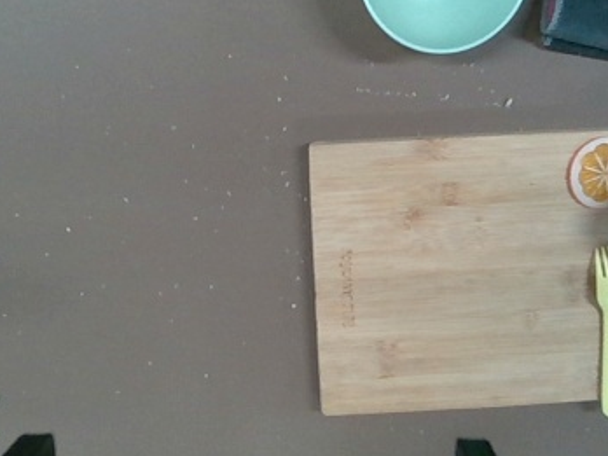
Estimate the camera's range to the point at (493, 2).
~47.7 cm
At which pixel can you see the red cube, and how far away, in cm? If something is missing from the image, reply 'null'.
null
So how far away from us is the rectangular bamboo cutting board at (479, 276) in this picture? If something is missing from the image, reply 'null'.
~55.8 cm
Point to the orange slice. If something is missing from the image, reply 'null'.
(601, 172)
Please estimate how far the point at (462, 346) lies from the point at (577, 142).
~19.3 cm
